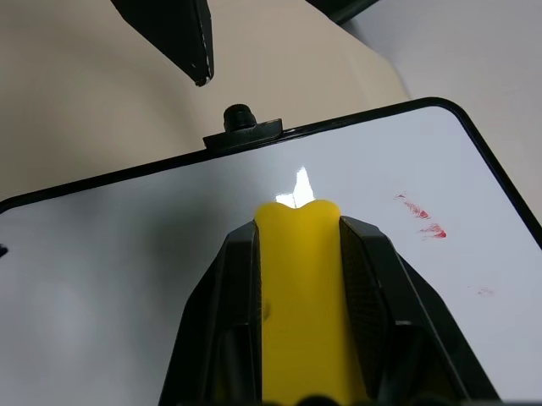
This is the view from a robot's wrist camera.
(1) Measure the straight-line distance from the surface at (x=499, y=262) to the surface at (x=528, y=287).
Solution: 0.011 metres
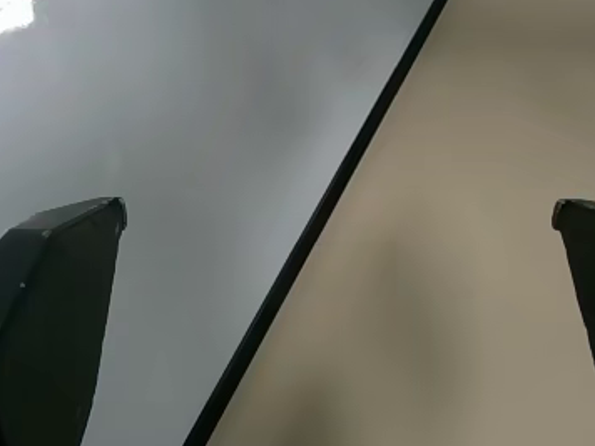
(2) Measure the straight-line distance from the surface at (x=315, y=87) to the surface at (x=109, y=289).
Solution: 0.095 metres
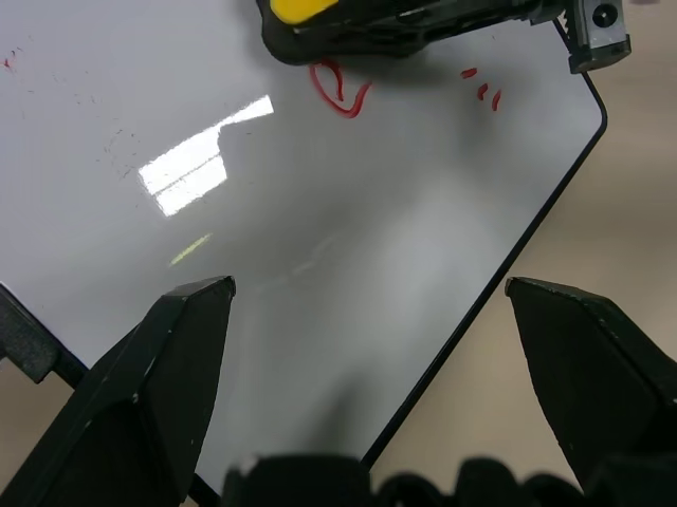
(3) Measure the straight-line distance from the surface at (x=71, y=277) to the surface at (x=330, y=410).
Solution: 0.083 metres
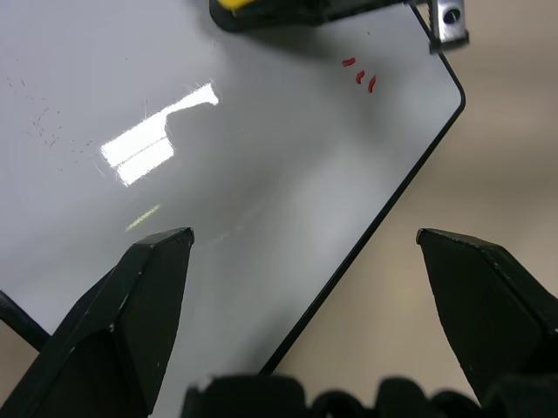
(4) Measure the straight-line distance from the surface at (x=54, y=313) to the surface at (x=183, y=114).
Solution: 0.082 metres
